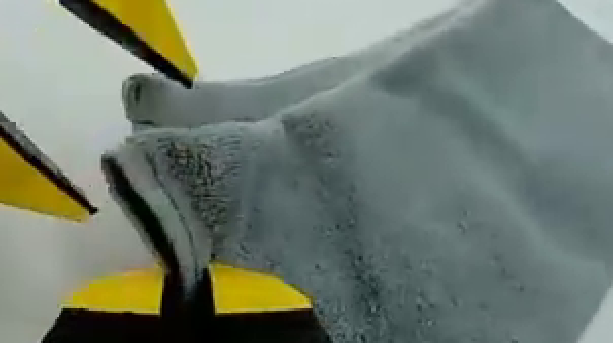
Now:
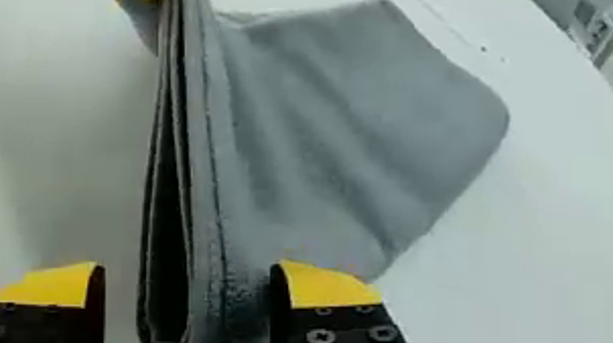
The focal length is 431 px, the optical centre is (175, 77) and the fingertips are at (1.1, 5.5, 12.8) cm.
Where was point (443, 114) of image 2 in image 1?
[608, 118]
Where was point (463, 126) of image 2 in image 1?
out of view
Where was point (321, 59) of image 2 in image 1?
[473, 91]
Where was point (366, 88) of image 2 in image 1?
[521, 110]
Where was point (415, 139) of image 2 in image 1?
[585, 163]
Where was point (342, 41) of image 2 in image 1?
[482, 50]
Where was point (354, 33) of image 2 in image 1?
[496, 36]
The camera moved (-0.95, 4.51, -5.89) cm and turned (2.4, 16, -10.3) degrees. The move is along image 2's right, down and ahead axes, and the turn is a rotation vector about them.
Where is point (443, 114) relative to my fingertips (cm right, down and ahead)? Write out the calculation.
Same point in image 1: (608, 118)
Lens distortion: too large to triangulate
Estimated depth ≈ 25.4 cm
Right of the camera ≈ 18.5 cm
Down from the camera ≈ 2.6 cm
From the fingertips = (right, down, depth) - fingertips = (18.5, 2.6, 25.4) - (1.1, 5.5, 12.8) = (17.4, -2.9, 12.6) cm
Is that point where the fingertips would close? no
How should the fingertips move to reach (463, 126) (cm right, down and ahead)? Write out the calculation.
Same point in image 1: out of view, so can't triangulate
Estimated depth ≈ 24.9 cm
Right of the camera ≈ 20.0 cm
Down from the camera ≈ 3.5 cm
From the fingertips = (right, down, depth) - fingertips = (20.0, 3.5, 24.9) - (1.1, 5.5, 12.8) = (18.9, -2.0, 12.1) cm
Is that point where the fingertips would close? no
